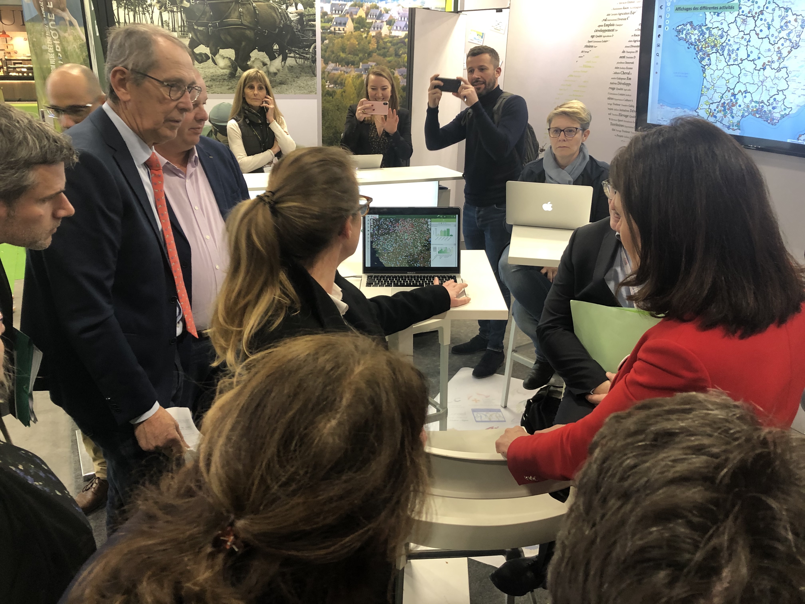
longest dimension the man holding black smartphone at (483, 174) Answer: About 1.62 m.
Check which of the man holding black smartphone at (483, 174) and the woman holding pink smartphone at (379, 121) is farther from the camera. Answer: The woman holding pink smartphone.
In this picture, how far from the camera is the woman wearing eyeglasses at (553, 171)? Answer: About 3.08 m.
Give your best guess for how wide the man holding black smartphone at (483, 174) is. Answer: About 0.46 m.
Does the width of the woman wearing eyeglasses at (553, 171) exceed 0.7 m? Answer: No.
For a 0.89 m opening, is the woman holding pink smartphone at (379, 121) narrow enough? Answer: Yes.
